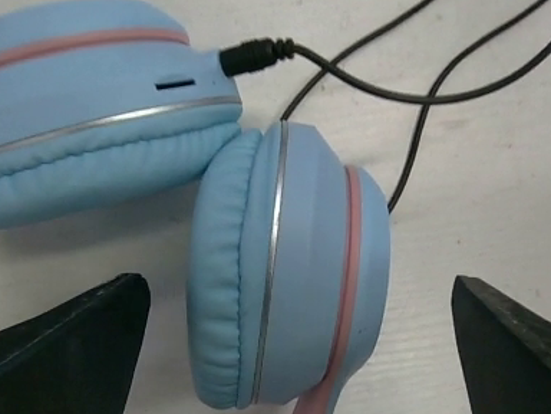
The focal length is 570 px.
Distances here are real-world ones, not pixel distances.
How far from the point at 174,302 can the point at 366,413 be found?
88mm

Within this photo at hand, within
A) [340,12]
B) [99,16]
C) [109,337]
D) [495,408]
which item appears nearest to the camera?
[495,408]

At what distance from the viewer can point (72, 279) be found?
0.699ft

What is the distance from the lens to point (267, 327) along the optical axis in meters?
0.14

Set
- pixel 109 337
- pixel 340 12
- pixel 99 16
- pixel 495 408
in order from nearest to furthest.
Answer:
1. pixel 495 408
2. pixel 109 337
3. pixel 99 16
4. pixel 340 12

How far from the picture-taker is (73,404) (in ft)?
0.36

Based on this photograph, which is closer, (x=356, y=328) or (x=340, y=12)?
(x=356, y=328)

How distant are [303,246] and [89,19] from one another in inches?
3.12

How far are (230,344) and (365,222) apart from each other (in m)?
0.05

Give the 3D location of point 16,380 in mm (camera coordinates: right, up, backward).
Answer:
(-41, -27, -91)

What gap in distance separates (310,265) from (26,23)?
0.307 feet

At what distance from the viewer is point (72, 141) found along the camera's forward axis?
139 mm

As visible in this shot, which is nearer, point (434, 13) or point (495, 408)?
point (495, 408)

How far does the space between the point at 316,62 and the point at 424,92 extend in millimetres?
46

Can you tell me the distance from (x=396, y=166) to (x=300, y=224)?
9.4cm

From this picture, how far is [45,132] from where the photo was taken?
0.457 feet

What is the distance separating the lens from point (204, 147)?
15.2 centimetres

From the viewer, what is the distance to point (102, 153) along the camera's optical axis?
0.14 metres

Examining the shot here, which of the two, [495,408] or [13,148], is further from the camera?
[13,148]

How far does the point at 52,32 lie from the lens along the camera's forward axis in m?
0.14

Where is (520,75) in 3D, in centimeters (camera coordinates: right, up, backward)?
(10.3, 5.5, -23.1)

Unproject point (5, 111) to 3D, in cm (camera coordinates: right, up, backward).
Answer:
(-6.5, 2.3, -14.2)

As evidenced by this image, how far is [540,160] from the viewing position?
0.756 feet
